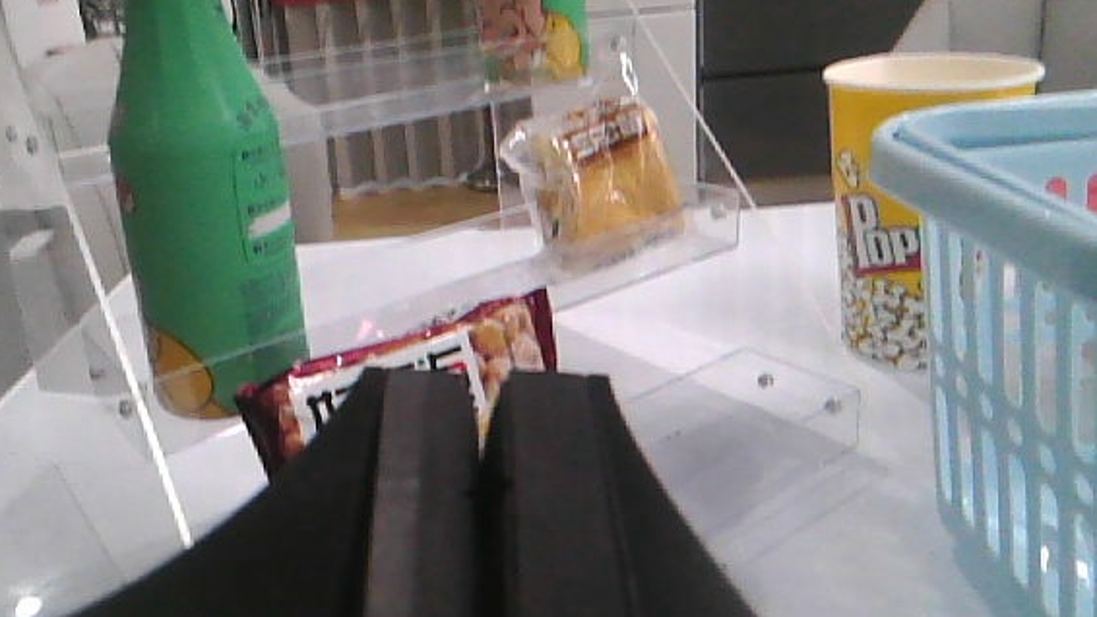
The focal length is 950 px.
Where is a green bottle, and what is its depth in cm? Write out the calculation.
Location: (194, 129)
Edge pixels: (111, 158), (277, 129)
Size in the image = √((277 − 111)² + (158 − 129)²) = 169 px
Actual size ≈ 6.3 cm
Depth = focal length × actual size ÷ size in the image = 950 × 6.3 ÷ 169 = 35.4 cm
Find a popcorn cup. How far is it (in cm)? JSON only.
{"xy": [882, 86], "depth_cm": 54.3}
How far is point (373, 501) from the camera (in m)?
0.088
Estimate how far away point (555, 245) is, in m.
0.497
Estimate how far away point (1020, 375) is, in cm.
33.8
